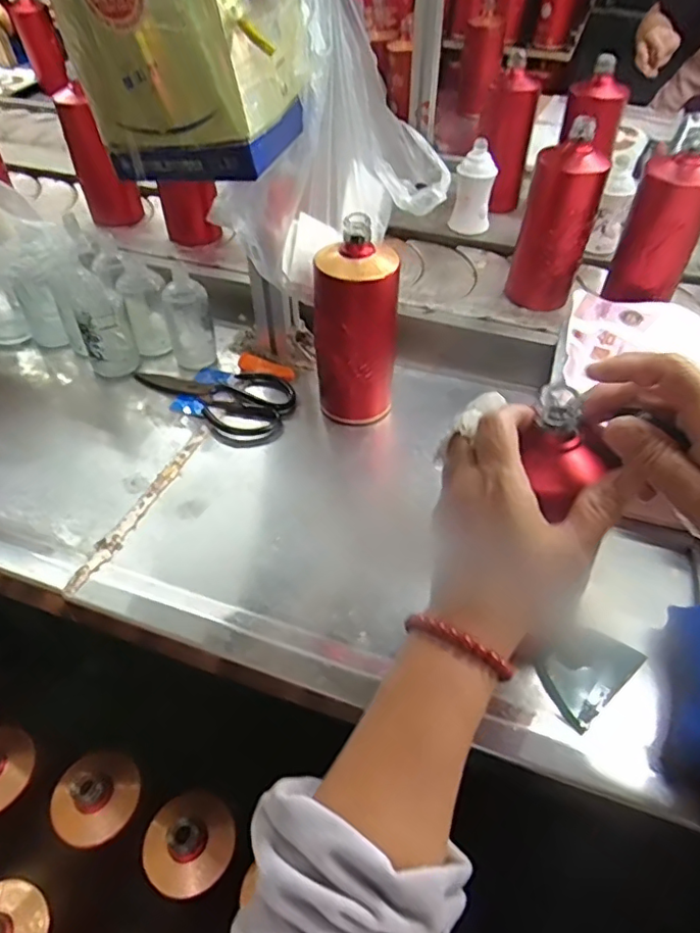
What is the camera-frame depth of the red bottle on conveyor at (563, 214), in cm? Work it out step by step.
Edge pixels: (587, 116), (530, 311)
Actual size parallel to the image plane: about 25.2 cm
Size in pixels = sqrt((587 - 530)^2 + (311 - 116)^2) = 203 px
Focal length: about 580 px
Distance from the camera = focal length * actual size / size in pixels = 580 * 25.2 / 203 = 72.0 cm
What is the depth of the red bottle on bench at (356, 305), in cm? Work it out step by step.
Edge pixels: (356, 213), (356, 425)
Actual size parallel to the image plane: about 21.7 cm
Size in pixels = 425 - 213 = 212 px
Distance from the camera = focal length * actual size / size in pixels = 580 * 21.7 / 212 = 59.4 cm
